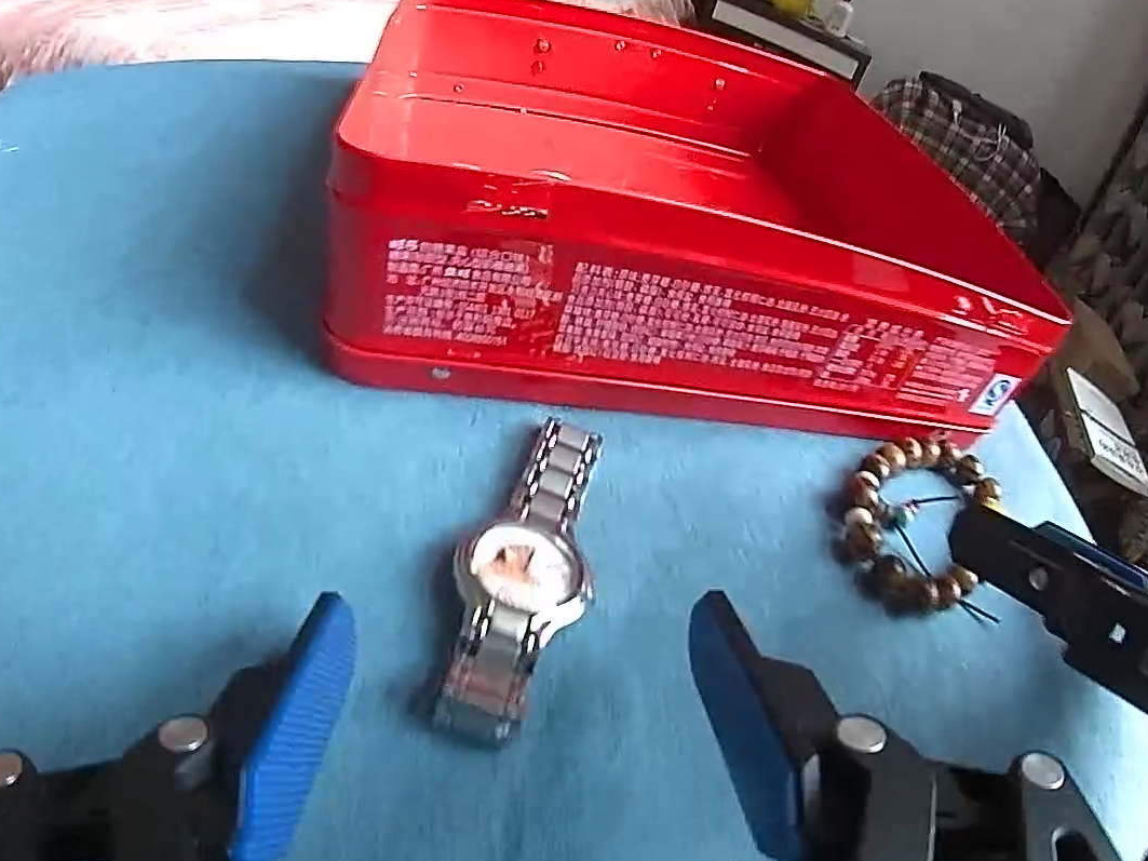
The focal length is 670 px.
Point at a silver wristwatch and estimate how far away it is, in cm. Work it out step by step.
Pixel: (523, 576)
Opposite edges: (455, 573), (592, 591)
Apparent size = sqrt((592 - 455)^2 + (591 - 573)^2) = 138 px
Physical size ≈ 2.9 cm
Depth = focal length * physical size / apparent size = 670 * 2.9 / 138 = 14.1 cm
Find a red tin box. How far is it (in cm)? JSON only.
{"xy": [577, 205], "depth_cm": 13.7}
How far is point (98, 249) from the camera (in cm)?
19.1
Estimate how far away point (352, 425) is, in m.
0.17
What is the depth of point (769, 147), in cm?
34.4
